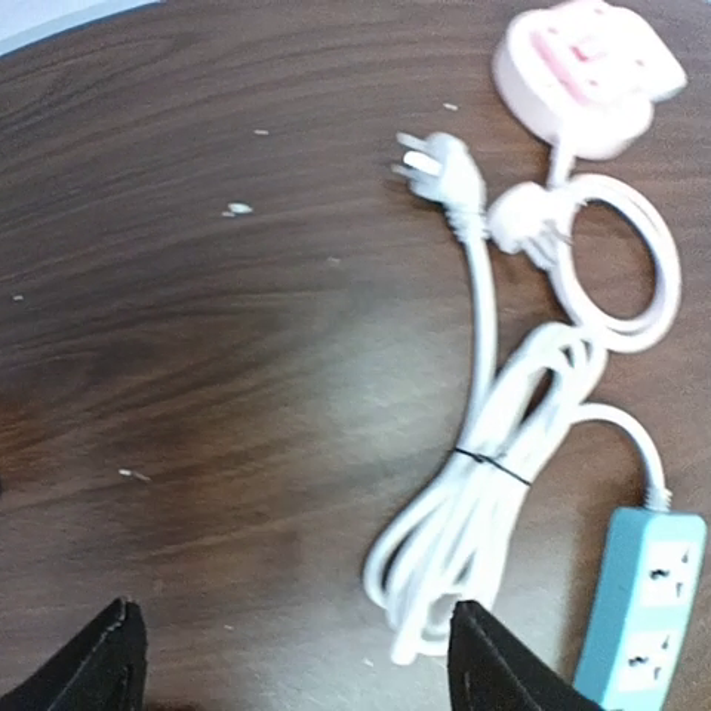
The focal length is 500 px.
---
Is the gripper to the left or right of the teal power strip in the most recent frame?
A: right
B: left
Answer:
B: left
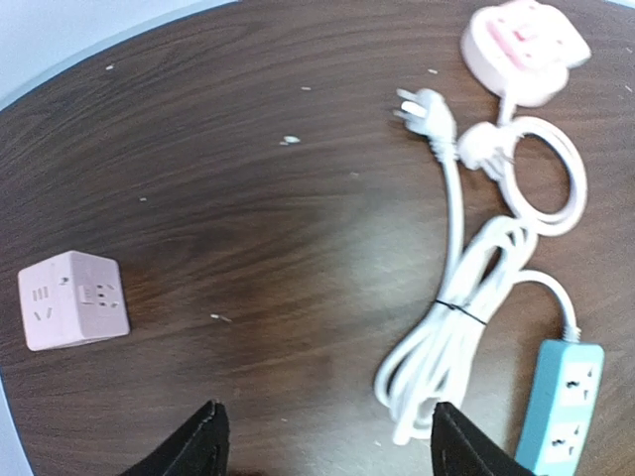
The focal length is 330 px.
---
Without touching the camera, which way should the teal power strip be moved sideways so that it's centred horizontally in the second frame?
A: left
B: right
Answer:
A: left
